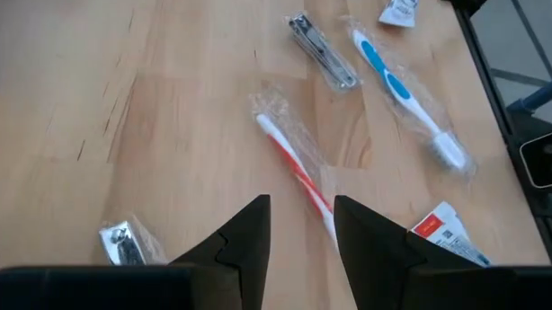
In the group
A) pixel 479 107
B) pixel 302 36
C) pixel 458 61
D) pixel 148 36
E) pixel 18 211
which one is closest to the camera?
pixel 18 211

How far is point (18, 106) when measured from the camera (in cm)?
18.3

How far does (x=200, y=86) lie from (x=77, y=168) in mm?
98

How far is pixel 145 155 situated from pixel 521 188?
319 mm

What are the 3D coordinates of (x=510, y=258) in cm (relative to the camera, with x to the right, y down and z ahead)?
(18.6, 8.2, 22.6)

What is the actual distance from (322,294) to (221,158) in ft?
0.360

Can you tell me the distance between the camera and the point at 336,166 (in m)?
0.222

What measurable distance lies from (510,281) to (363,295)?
51 mm

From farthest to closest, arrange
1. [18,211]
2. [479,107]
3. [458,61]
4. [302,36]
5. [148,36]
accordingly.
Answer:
1. [458,61]
2. [479,107]
3. [302,36]
4. [148,36]
5. [18,211]

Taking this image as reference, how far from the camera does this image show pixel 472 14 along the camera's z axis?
0.378 metres

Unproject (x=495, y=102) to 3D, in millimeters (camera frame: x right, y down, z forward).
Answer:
(231, -55, 303)

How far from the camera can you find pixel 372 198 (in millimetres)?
218

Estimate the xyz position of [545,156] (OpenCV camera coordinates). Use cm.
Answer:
(22.9, 0.2, 24.4)

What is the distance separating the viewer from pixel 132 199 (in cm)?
17.6

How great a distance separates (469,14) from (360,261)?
424mm

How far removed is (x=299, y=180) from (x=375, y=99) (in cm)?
11.6

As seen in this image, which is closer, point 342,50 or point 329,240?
point 329,240

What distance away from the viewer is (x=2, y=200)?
0.159 metres

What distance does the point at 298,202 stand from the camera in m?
0.202

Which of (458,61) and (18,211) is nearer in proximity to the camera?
(18,211)

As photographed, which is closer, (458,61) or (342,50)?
(342,50)

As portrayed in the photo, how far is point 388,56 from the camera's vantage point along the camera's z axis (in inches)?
11.55

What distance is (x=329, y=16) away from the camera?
29.6 cm
